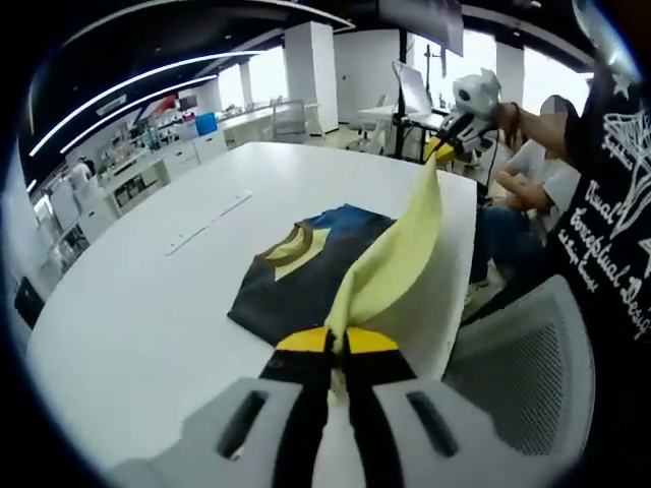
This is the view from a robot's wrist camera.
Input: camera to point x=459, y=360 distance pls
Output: 21.4 cm
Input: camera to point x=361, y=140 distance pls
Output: 319.2 cm
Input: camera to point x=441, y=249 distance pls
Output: 36.9 cm
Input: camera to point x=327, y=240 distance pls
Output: 40.0 cm
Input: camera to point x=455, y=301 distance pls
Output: 28.3 cm
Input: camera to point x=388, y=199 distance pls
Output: 51.1 cm
